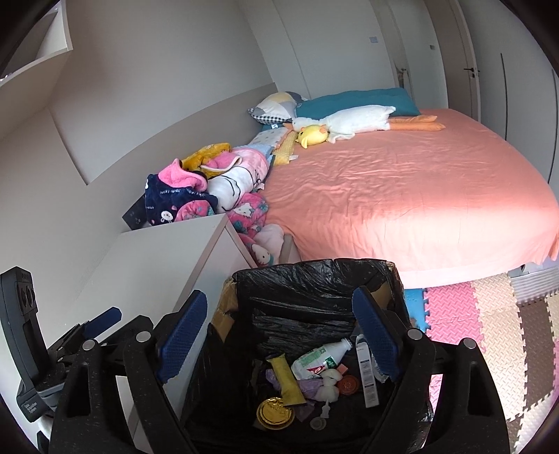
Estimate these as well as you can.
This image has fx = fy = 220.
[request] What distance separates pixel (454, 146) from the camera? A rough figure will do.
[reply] 0.82 m.
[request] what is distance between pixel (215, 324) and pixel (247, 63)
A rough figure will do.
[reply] 2.26 m.
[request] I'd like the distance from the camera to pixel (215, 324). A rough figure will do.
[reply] 0.36 m.
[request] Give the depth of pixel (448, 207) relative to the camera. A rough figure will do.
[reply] 0.60 m.
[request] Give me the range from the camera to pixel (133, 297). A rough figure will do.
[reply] 0.33 m.
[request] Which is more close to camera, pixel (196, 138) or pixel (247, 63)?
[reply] Pixel (196, 138).
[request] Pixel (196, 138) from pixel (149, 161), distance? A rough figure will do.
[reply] 0.36 m.
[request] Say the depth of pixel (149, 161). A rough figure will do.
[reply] 0.74 m.
